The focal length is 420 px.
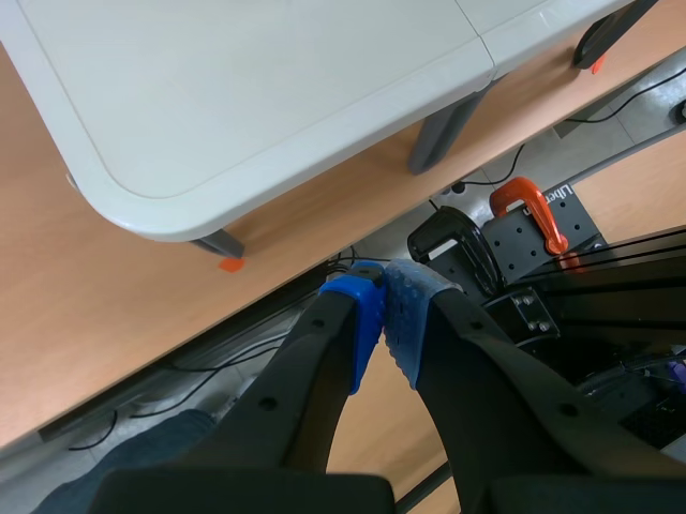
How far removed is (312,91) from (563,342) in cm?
33.5

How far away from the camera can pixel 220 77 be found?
265 millimetres

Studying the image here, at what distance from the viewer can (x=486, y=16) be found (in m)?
0.28

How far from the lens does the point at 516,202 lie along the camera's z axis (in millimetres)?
501

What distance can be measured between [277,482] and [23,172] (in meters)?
0.59

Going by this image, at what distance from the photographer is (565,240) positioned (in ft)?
1.52

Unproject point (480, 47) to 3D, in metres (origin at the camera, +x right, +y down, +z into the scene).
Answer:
(0.088, -0.143, 0.274)

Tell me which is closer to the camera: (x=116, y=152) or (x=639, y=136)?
(x=116, y=152)

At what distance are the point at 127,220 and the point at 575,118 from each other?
135.4 centimetres

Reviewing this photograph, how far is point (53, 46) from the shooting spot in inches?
10.27

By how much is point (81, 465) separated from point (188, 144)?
114.2 cm

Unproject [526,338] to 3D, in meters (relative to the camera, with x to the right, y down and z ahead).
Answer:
(0.188, 0.076, 0.437)

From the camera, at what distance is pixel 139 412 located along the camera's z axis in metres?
1.15

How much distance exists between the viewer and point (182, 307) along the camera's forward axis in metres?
0.47

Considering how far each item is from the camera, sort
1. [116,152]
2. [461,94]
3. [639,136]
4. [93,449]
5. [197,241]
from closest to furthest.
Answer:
[116,152] < [461,94] < [197,241] < [93,449] < [639,136]

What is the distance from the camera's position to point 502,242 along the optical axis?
1.541ft

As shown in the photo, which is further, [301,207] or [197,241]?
[301,207]

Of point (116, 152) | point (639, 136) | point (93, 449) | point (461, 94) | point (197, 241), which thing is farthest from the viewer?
point (639, 136)

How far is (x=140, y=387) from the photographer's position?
63.9 cm

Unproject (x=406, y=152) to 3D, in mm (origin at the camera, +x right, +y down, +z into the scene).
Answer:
(71, -134, 498)

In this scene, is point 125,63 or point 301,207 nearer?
point 125,63

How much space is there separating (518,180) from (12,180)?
0.58 meters

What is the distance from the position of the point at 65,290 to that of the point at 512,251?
1.650 feet
